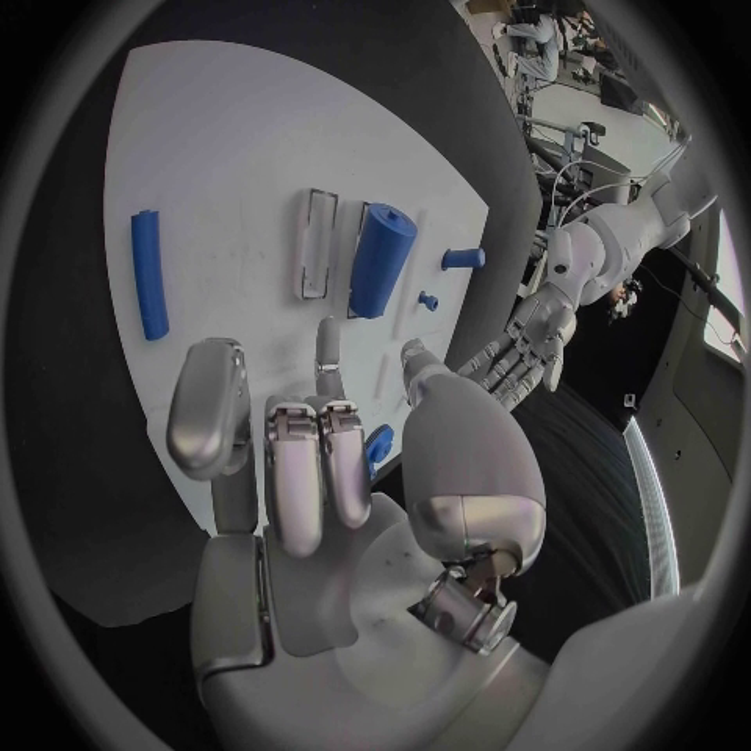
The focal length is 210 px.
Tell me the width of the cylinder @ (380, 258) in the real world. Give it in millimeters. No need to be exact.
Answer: 33
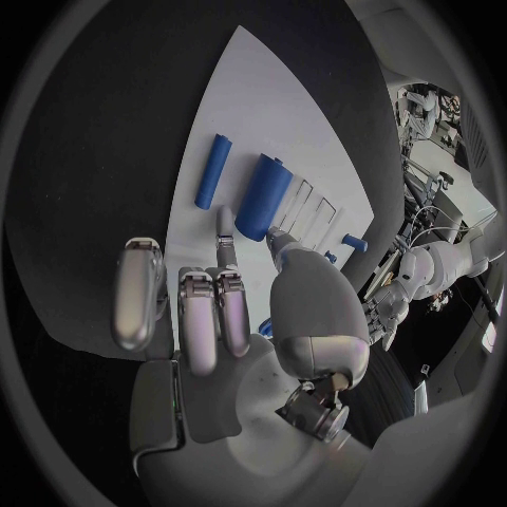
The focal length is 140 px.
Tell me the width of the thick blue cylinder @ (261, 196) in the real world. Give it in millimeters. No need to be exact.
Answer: 29
